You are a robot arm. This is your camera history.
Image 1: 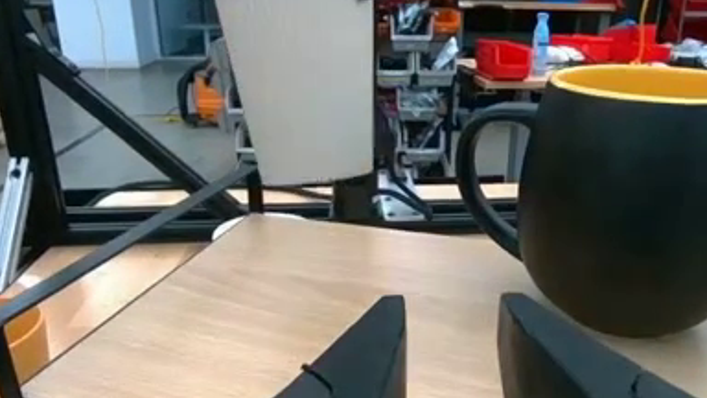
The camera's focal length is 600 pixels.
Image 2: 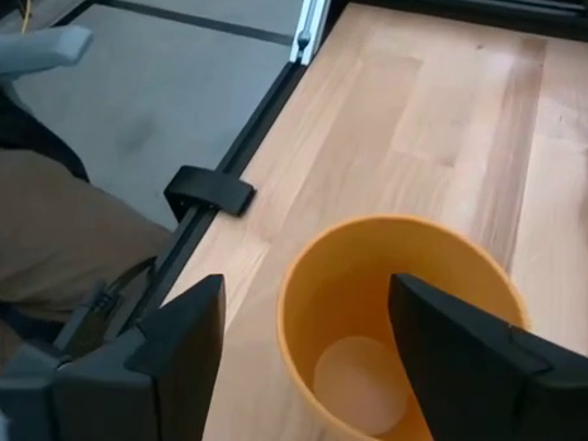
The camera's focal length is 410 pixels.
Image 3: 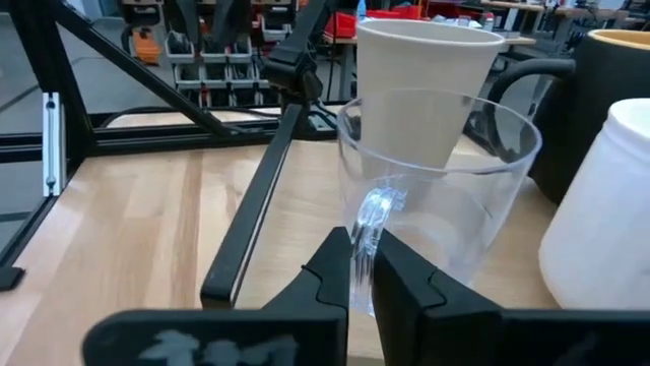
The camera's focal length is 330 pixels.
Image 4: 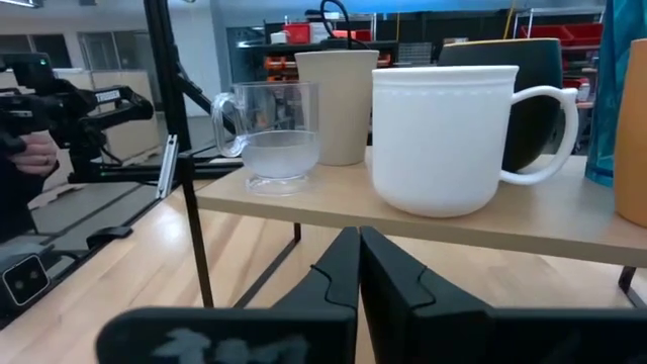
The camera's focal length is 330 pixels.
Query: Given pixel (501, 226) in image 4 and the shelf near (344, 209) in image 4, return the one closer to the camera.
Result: Going with pixel (501, 226) in image 4.
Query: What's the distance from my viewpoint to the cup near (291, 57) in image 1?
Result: Looks like 27.1 centimetres.
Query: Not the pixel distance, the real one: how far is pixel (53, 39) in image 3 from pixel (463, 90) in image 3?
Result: Looks like 53.4 centimetres.
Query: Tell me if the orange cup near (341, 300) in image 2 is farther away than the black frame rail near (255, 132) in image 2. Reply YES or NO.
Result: NO
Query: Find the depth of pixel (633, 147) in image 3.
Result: Around 11.4 centimetres.
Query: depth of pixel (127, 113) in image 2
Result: I'd say 151.5 centimetres.
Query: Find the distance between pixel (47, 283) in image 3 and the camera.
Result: Depth: 32.3 centimetres.
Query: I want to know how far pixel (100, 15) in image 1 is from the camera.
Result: I'd estimate 523.6 centimetres.
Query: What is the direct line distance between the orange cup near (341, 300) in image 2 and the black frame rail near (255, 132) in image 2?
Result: Approximately 17.1 centimetres.
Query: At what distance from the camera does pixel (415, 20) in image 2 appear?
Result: About 39.1 centimetres.
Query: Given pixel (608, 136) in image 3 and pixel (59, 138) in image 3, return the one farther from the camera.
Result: I think pixel (59, 138) in image 3.
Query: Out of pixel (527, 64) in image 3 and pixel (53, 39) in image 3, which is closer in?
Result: Pixel (527, 64) in image 3 is in front.
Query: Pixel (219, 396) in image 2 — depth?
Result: Around 21.3 centimetres.
